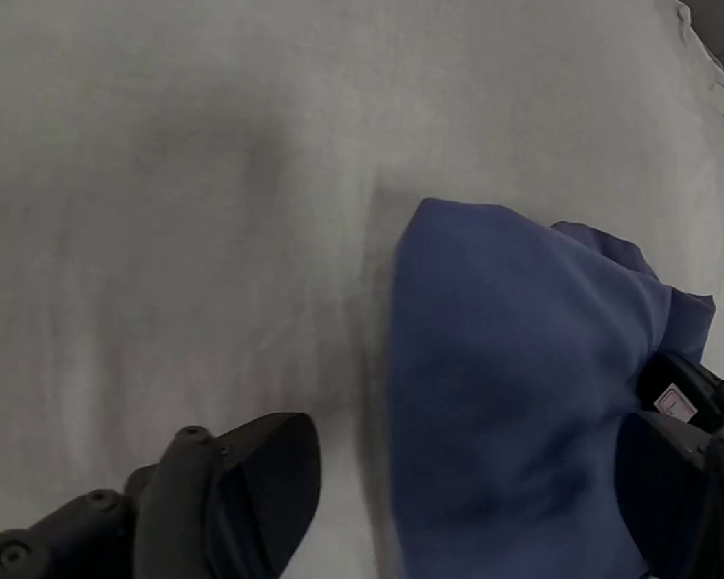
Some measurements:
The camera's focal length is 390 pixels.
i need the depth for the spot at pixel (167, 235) Roughly 4.0 in.
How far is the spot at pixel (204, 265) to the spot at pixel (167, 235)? Roughly 0.5 in.
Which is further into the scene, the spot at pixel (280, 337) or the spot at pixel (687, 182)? The spot at pixel (687, 182).
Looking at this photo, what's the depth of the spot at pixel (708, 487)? Roughly 1.9 in.
